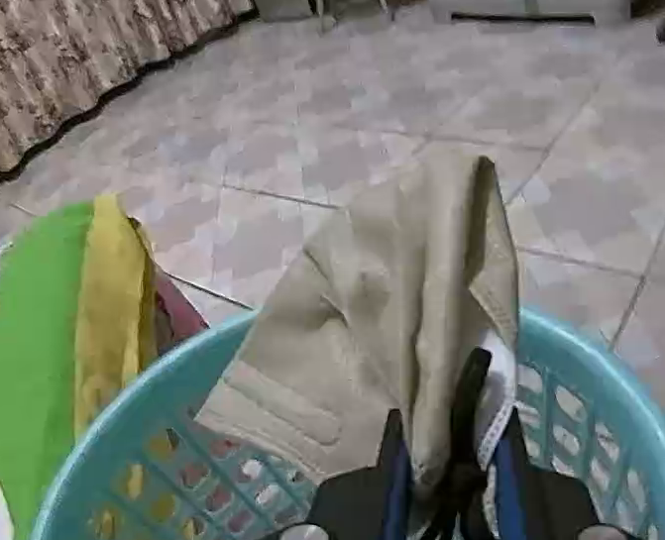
How far does the camera sit from the point at (86,333) in millimetres? -> Around 383 mm.
Which has the larger depth value, the point at (485,250) or the point at (647,92)? -> The point at (647,92).
I'd like to know which is nearer the camera: the point at (365,261) or the point at (76,310). -> The point at (365,261).
Who is nearer to the camera, the point at (604,182) or the point at (533,113)? -> The point at (604,182).
